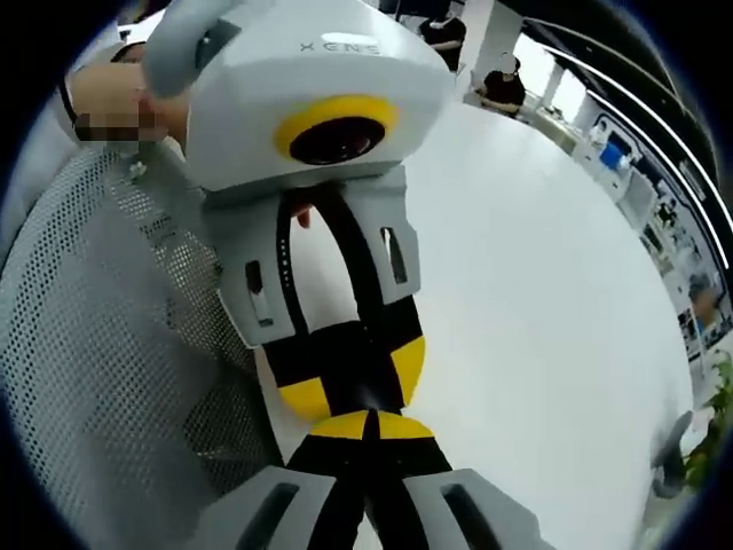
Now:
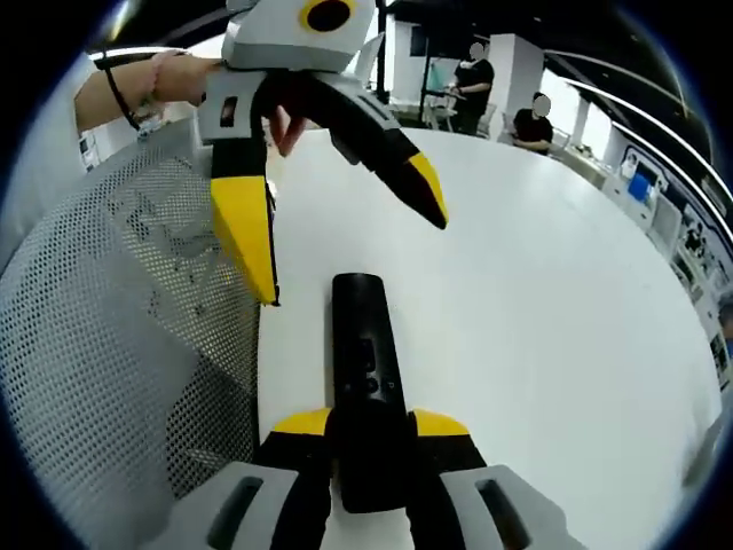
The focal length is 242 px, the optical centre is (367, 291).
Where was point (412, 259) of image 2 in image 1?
hidden
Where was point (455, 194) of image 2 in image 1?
[440, 182]
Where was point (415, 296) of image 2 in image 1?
hidden
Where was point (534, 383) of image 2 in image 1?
[523, 408]
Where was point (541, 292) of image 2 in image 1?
[532, 308]
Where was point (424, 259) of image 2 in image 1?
hidden
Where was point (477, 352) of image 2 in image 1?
[475, 389]
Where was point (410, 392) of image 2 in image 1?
hidden
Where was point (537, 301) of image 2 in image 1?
[529, 320]
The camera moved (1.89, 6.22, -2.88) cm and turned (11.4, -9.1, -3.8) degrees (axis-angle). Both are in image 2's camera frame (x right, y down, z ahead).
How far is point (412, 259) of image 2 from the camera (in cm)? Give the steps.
In image 1: hidden, so can't triangulate
Depth ≈ 20.9 cm
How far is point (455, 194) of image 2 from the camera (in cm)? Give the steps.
In image 1: (440, 182)
Lens distortion: too large to triangulate
Depth ≈ 30.5 cm
